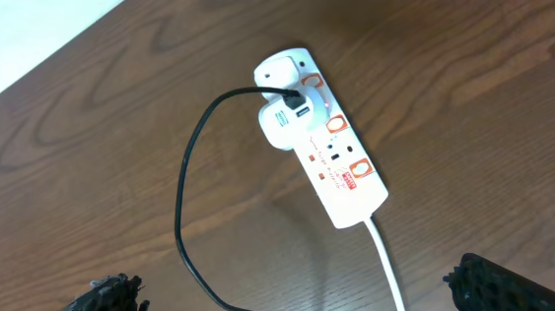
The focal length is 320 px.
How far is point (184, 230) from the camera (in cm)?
40.7
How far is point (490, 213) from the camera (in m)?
0.320
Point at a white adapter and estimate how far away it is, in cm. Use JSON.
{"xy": [307, 127], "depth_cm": 31.5}
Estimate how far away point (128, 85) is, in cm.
44.1
